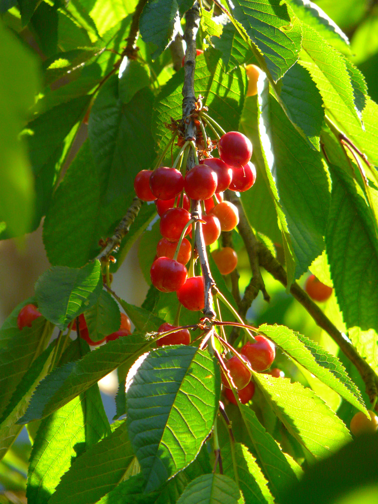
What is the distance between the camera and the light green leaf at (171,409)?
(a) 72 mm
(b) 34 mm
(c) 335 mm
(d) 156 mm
(c) 335 mm
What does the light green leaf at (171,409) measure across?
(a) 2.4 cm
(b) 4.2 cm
(b) 4.2 cm
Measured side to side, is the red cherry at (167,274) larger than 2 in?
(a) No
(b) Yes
(a) No
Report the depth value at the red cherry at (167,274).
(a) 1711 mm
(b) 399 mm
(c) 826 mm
(b) 399 mm
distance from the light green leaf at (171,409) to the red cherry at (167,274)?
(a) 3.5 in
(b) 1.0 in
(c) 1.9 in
(a) 3.5 in
